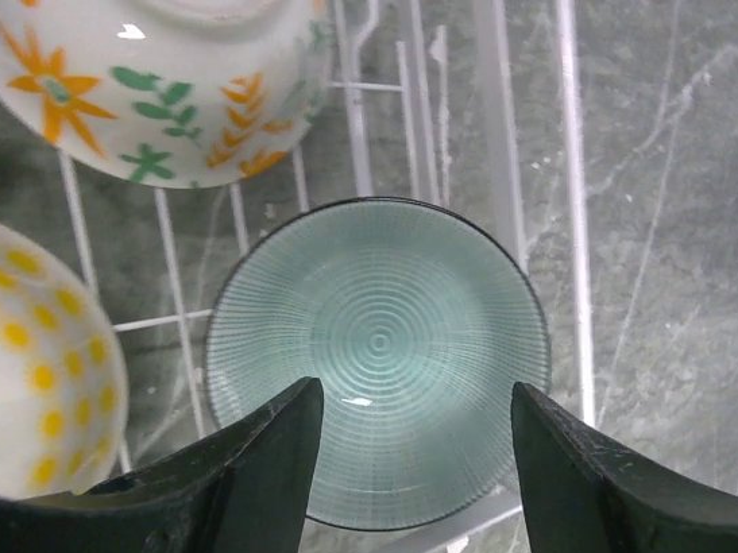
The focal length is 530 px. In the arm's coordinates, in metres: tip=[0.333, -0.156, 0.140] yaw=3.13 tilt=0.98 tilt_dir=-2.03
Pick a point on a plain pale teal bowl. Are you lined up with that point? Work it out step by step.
Plain pale teal bowl: at (378, 344)
Going straight down, the gripper lands at: (337, 373)
Error right in the picture ≈ 0.015 m
Error up in the picture ≈ 0.010 m
Picture right, in the arm's axes = (cos(yaw), sin(yaw)) = (cos(3.13), sin(3.13)) = (-1.000, 0.012)
Picture up, in the arm's axes = (-sin(yaw), cos(yaw)) = (-0.012, -1.000)
Move = error right · picture right + error up · picture up = 0.015 · (-1.000, 0.012) + 0.010 · (-0.012, -1.000) = (-0.015, -0.010) m
Goal = tip + move = (0.333, -0.156) + (-0.015, -0.010) = (0.318, -0.166) m
Length of the move = √((-0.015)² + (-0.010)²) = 0.018 m
Lined up (within 0.02 m)? 0.018 < 0.02, so yes
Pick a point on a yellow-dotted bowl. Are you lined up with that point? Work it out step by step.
Yellow-dotted bowl: at (45, 366)
Going straight down, the gripper lands at: (337, 373)
Error right in the picture ≈ -0.091 m
Error up in the picture ≈ 0.009 m
Picture right, in the arm's axes = (cos(yaw), sin(yaw)) = (cos(3.13), sin(3.13)) = (-1.000, 0.012)
Picture up, in the arm's axes = (-sin(yaw), cos(yaw)) = (-0.012, -1.000)
Move = error right · picture right + error up · picture up = -0.091 · (-1.000, 0.012) + 0.009 · (-0.012, -1.000) = (0.091, -0.010) m
Goal = tip + move = (0.333, -0.156) + (0.091, -0.010) = (0.424, -0.166) m
Length of the move = √(0.091² + (-0.010)²) = 0.092 m
Lined up (within 0.02 m)? 0.092 ≥ 0.02, so no
